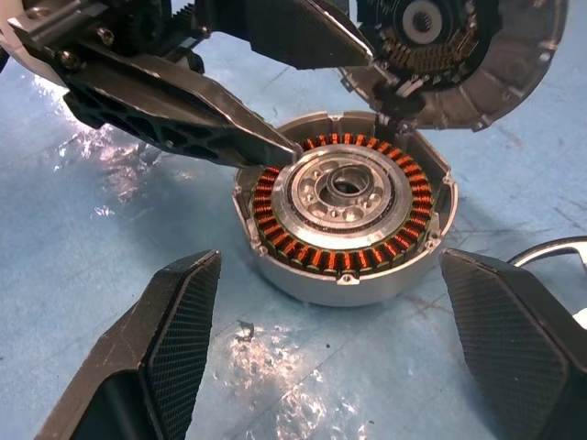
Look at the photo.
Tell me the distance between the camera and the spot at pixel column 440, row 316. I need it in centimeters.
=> 15.7 cm
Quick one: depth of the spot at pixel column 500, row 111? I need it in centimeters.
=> 13.4 cm
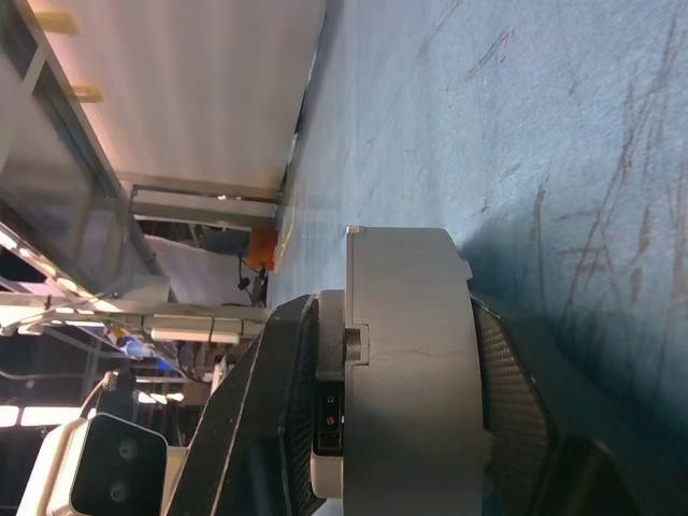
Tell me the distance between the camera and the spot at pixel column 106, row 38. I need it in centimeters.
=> 68.8 cm
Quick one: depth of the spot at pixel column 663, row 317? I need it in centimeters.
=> 7.3 cm
